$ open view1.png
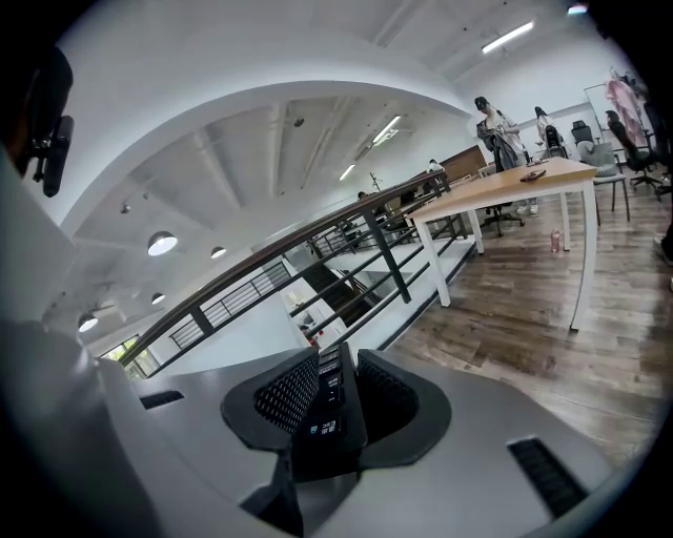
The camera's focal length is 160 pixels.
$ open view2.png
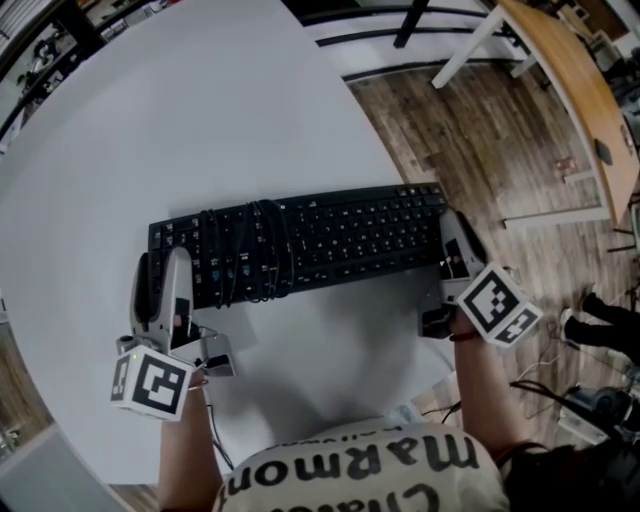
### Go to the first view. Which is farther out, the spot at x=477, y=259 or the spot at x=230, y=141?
The spot at x=230, y=141.

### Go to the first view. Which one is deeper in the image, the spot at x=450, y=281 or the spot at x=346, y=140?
The spot at x=346, y=140.

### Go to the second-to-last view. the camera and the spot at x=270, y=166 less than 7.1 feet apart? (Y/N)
N.

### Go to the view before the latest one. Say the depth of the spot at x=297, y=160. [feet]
14.3 feet.

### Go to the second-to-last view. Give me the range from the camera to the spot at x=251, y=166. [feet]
11.7 feet.

